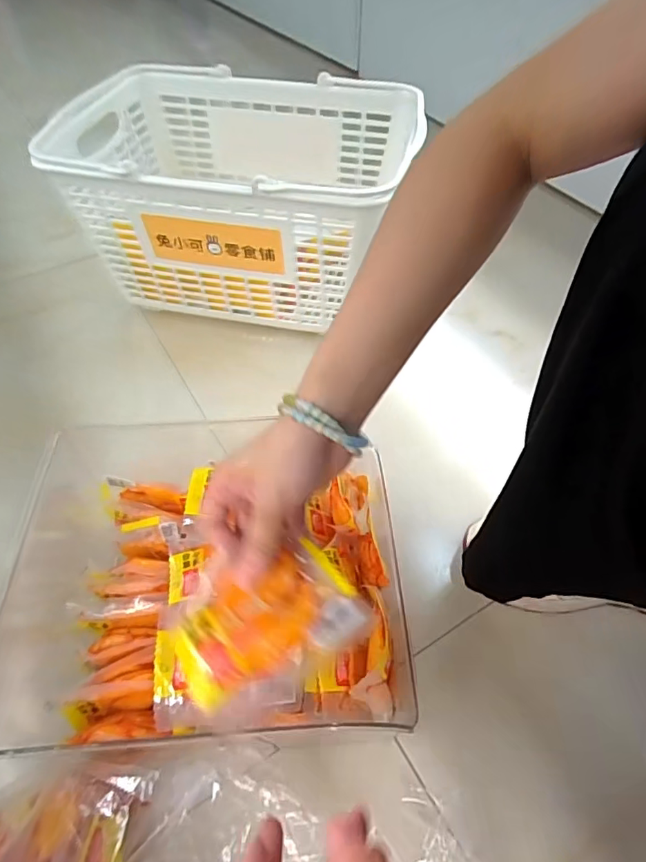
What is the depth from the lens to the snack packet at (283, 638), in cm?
29.5
